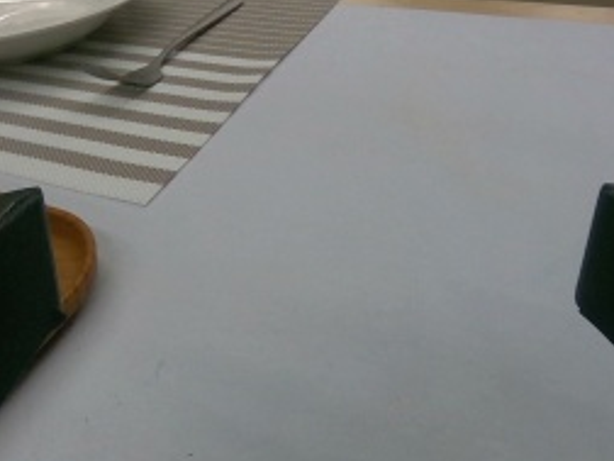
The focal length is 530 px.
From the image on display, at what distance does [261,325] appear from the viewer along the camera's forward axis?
0.563ft

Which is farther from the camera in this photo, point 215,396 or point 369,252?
point 369,252

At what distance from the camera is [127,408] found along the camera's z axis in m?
0.15

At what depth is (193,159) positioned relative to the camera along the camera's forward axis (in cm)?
24.8

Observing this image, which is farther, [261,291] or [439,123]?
[439,123]

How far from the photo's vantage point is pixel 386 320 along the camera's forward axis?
172mm

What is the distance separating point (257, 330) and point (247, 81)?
18.3 cm

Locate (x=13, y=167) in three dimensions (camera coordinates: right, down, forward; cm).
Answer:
(-14.2, -3.1, 24.7)

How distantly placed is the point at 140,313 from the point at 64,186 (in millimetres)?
92

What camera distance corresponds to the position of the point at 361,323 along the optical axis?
171 mm

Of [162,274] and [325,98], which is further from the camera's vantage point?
[325,98]

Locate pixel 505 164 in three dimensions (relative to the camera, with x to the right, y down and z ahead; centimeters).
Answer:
(8.7, -2.9, 23.7)

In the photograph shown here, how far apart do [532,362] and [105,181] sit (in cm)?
18.5

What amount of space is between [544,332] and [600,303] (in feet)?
0.29

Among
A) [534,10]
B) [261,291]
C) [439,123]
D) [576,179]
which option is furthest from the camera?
[534,10]

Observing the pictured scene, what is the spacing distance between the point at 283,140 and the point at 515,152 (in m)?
0.11

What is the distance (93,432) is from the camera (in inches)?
5.69

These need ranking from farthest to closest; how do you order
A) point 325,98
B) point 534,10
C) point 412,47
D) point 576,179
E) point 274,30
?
point 534,10, point 274,30, point 412,47, point 325,98, point 576,179

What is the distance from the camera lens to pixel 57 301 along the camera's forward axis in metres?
0.09

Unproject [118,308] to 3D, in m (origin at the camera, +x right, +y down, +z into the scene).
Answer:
(-0.065, 0.027, 0.179)

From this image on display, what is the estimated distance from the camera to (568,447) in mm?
139

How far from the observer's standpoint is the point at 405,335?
16.8 centimetres

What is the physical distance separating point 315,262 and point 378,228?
0.101ft
